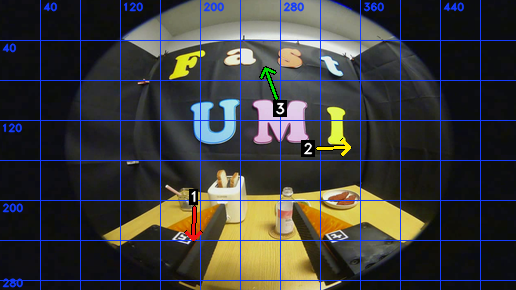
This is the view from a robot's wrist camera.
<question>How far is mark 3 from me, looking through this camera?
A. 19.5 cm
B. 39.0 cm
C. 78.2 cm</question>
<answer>C</answer>
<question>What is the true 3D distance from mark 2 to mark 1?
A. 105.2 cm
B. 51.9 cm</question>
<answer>A</answer>
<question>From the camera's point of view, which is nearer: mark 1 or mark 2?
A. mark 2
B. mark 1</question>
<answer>B</answer>
